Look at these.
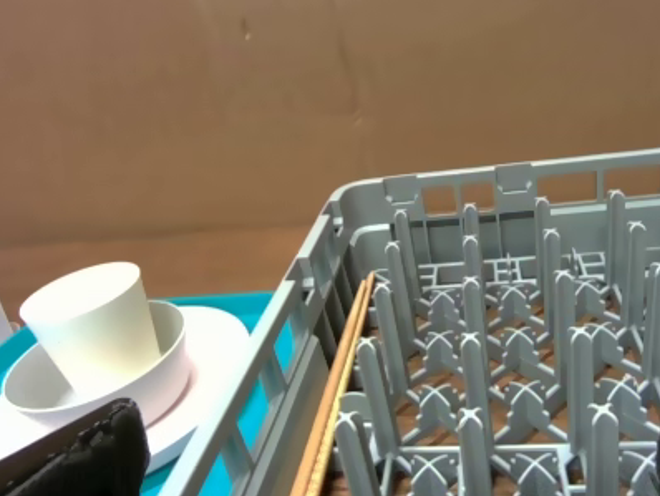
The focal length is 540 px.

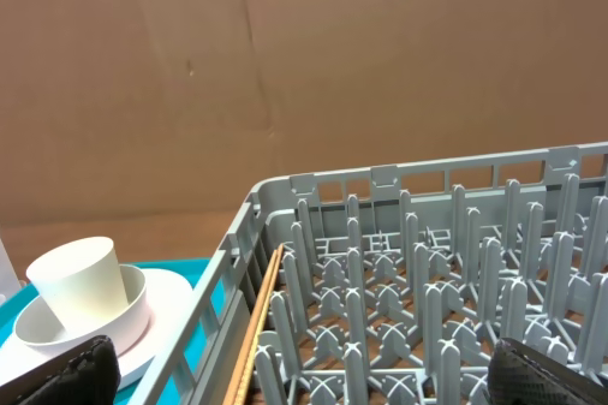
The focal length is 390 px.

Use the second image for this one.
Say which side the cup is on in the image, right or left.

left

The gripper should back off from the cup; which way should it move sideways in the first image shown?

right

